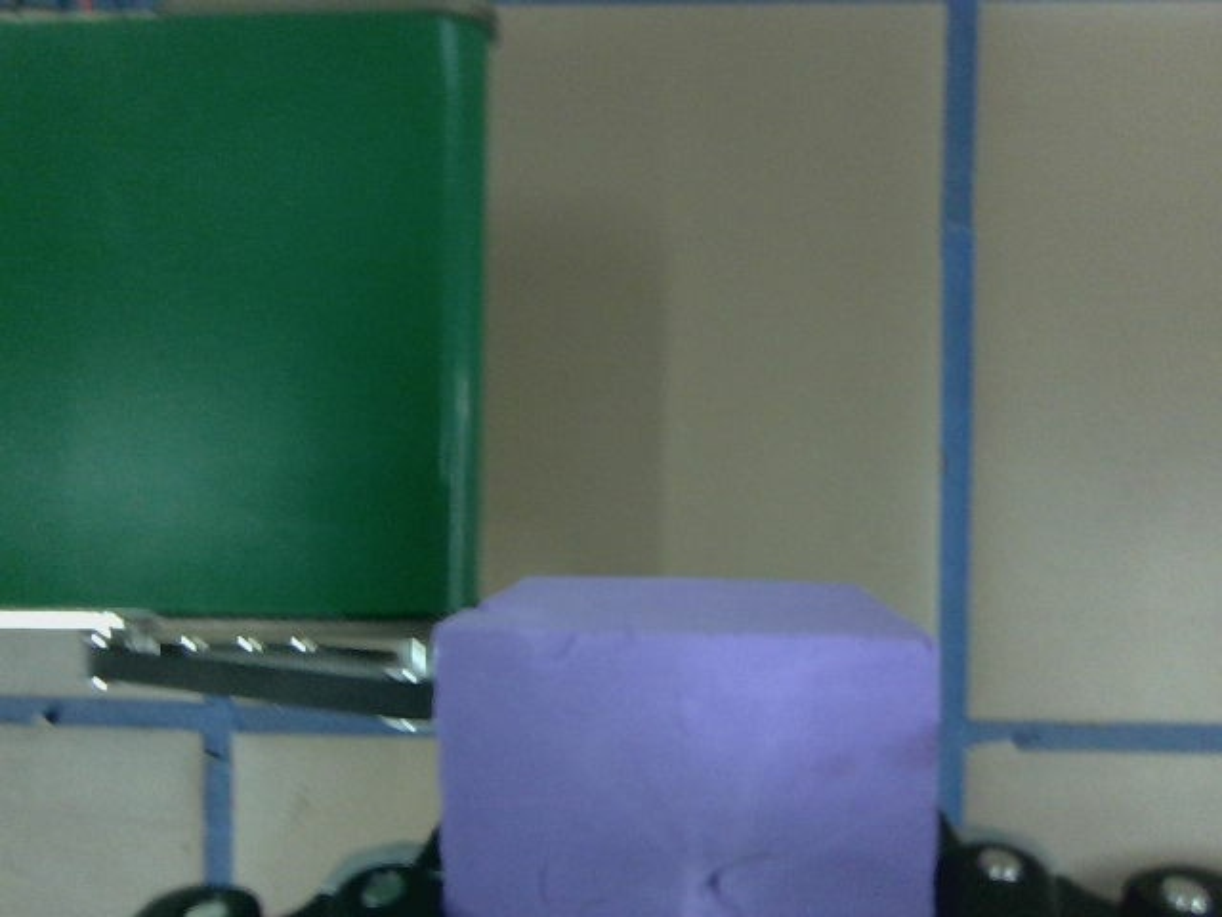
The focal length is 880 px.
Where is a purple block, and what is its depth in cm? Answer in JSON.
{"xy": [688, 736], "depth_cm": 10.7}
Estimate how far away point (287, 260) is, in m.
0.214
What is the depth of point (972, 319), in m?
0.280
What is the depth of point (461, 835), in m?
0.108
